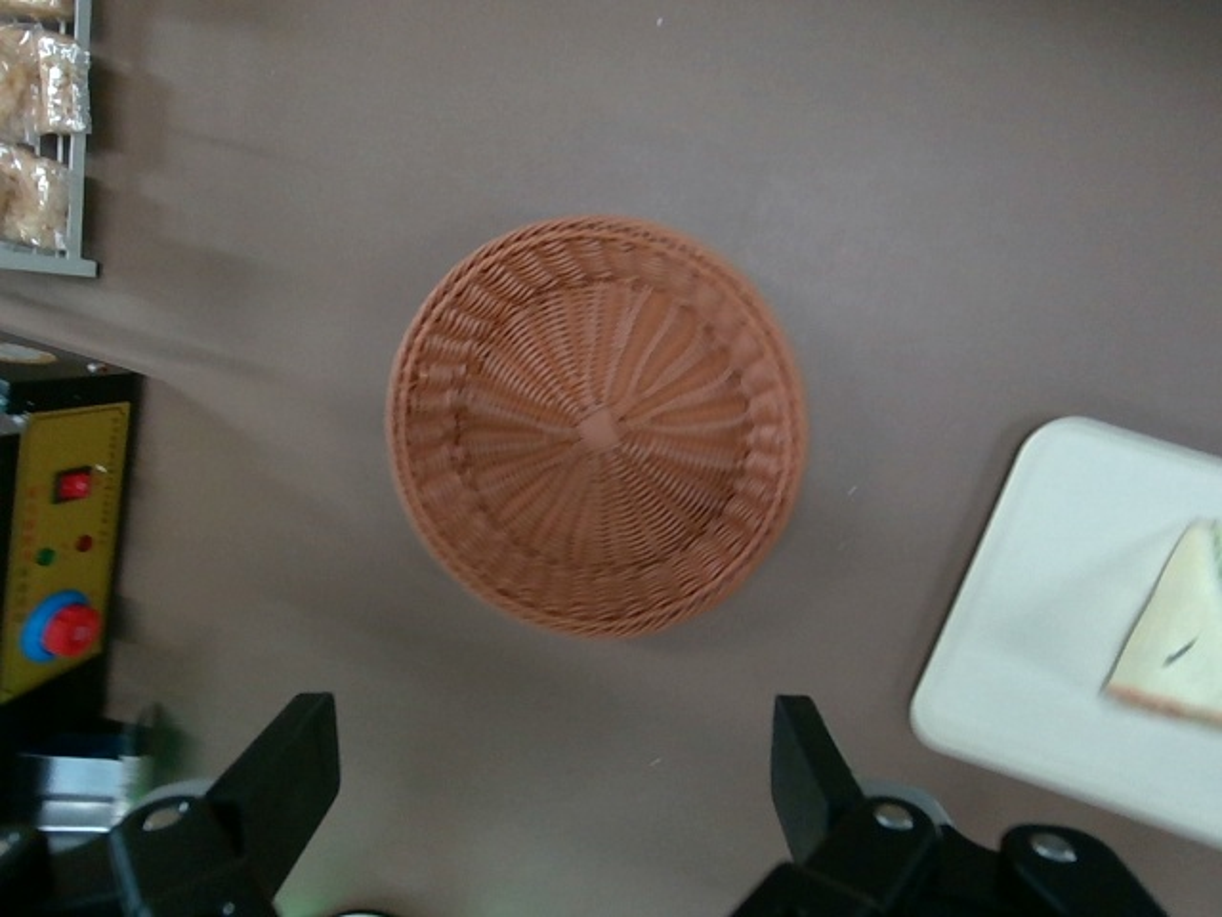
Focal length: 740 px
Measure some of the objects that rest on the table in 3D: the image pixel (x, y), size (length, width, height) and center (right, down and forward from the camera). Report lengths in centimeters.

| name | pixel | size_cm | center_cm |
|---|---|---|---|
| brown wicker basket | [596, 425] | [28.5, 28.5, 5.8] | [-1.1, -2.1, 54.2] |

